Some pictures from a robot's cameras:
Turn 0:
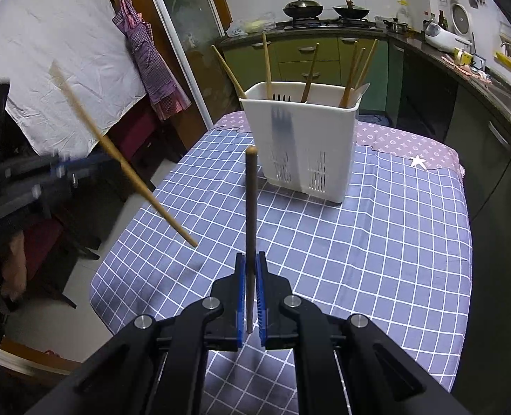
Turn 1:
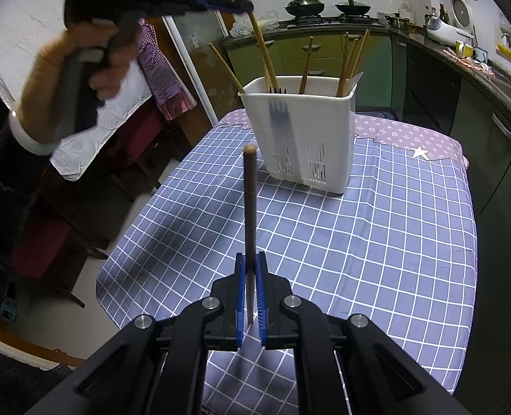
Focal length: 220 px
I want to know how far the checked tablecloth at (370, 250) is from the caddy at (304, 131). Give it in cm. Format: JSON {"answer_cm": 17.1}
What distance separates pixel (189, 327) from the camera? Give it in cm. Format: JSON {"answer_cm": 6.2}
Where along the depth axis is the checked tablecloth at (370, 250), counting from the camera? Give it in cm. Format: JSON {"answer_cm": 24.4}
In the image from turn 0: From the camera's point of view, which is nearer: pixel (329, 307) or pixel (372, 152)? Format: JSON {"answer": "pixel (329, 307)"}
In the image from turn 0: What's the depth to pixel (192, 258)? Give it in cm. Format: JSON {"answer_cm": 30.6}
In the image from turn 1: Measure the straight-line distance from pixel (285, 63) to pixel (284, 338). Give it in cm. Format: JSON {"answer_cm": 175.7}
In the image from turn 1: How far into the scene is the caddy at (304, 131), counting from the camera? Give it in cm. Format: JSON {"answer_cm": 24.8}
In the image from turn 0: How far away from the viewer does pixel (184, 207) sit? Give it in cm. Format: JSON {"answer_cm": 37.6}
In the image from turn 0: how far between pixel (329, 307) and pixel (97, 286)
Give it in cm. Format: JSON {"answer_cm": 39.4}
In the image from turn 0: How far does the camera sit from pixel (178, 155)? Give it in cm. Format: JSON {"answer_cm": 168.4}
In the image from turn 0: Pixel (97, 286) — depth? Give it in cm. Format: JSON {"answer_cm": 30.7}
